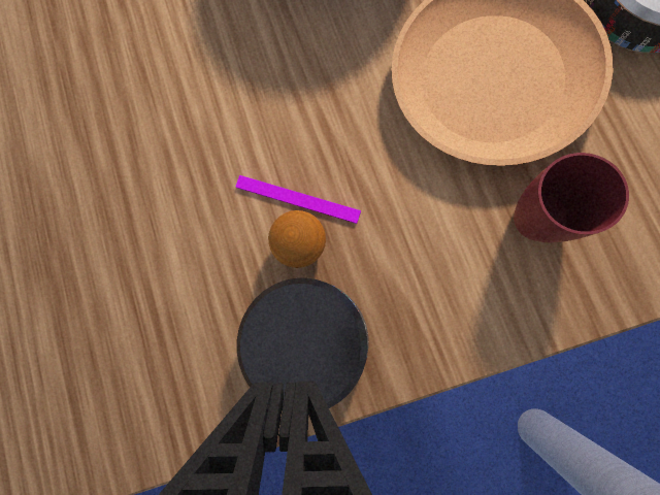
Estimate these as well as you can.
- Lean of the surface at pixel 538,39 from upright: 90°
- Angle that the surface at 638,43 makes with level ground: 90°
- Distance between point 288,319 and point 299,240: 5.1cm
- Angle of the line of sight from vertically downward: 11°
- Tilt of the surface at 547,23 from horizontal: 32°
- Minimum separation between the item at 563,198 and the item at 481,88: 1.5cm
